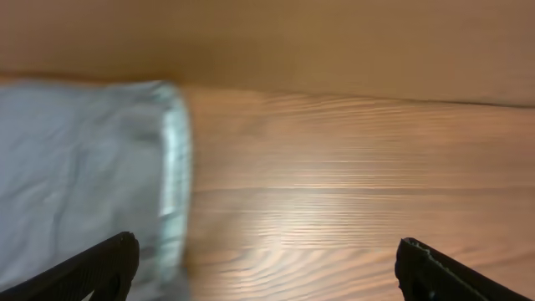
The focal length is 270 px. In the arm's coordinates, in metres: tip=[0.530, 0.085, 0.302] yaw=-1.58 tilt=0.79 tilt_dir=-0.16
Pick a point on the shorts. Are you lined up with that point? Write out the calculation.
Shorts: at (79, 168)
Spot straight below the gripper: (234, 243)
Offset right in the picture ≈ -0.190 m
Offset up in the picture ≈ 0.081 m
Picture right, in the arm's axes = (cos(yaw), sin(yaw)) = (cos(-1.58), sin(-1.58)) = (-0.009, -1.000)
Picture up, in the arm's axes = (-sin(yaw), cos(yaw)) = (1.000, -0.009)
Move = offset right × picture right + offset up × picture up = -0.190 × (-0.009, -1.000) + 0.081 × (1.000, -0.009) = (0.083, 0.189) m
New position = tip + move = (0.530, 0.085) + (0.083, 0.189) = (0.613, 0.274) m
Distance to move = √(0.083² + 0.189²) = 0.206 m
Lined up (within 0.02 m)? 0.206 ≥ 0.02, so no
